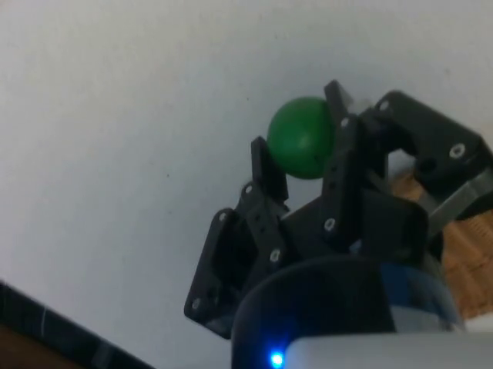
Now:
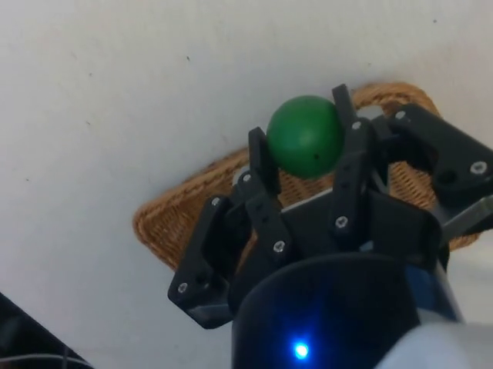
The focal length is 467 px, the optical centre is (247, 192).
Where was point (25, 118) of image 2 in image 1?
[117, 213]
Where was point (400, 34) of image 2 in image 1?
[464, 107]
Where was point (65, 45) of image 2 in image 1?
[144, 155]
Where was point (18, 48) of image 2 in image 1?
[103, 162]
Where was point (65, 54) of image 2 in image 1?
[145, 162]
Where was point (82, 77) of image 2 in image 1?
[162, 177]
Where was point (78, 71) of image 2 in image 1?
[158, 173]
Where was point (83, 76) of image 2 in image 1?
[163, 176]
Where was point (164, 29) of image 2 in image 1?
[231, 132]
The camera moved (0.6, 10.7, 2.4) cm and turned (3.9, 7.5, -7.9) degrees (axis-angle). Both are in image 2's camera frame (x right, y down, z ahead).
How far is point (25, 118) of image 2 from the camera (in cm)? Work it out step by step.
In image 1: (117, 213)
Lens distortion: small
With the camera's turn undone = (117, 213) rotated by (-3.9, -7.5, 7.9) degrees = (44, 223)
Parallax in y = 223 - 118 = 105 px
Pixels from centre = 223 - 192 = 31 px
Depth = (focal length × move down - pixels from centre × move ahead) / parallax = (467 × 10.7 - 31 × 2.4) / 105 = (4996.9 - 74.4) / 105 = 4922.5 / 105 = 46.9 cm
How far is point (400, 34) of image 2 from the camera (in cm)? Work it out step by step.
In image 1: (464, 107)
Lens distortion: small
With the camera's turn undone = (464, 107) rotated by (-3.9, -7.5, 7.9) degrees = (399, 168)
Parallax in y = 168 - 34 = 134 px
Pixels from centre = 168 - 192 = -24 px
Depth = (focal length × move down - pixels from centre × move ahead) / parallax = (467 × 10.7 - (-24) × 2.4) / 134 = (4996.9 - (-57.6)) / 134 = 5054.5 / 134 = 37.7 cm
